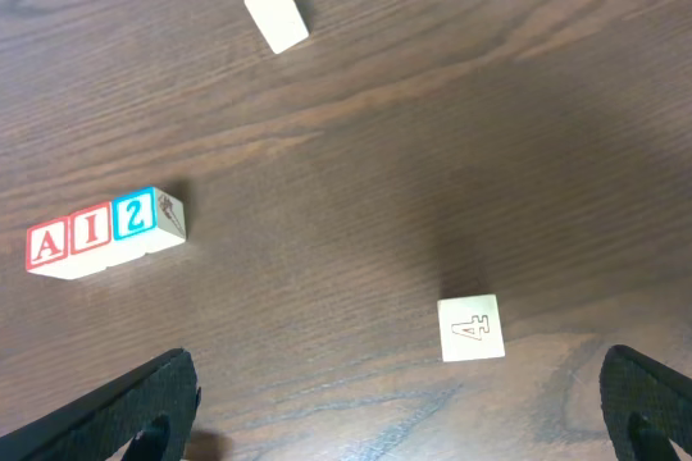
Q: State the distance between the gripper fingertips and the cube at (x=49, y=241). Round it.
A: Around 11 in
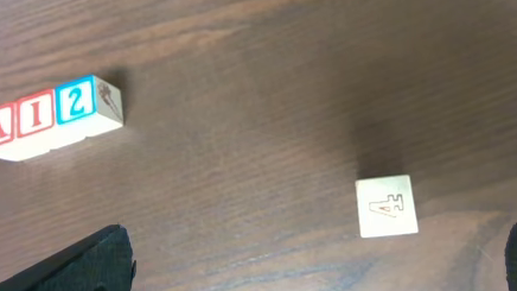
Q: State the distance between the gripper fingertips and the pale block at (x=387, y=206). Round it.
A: Around 5 in
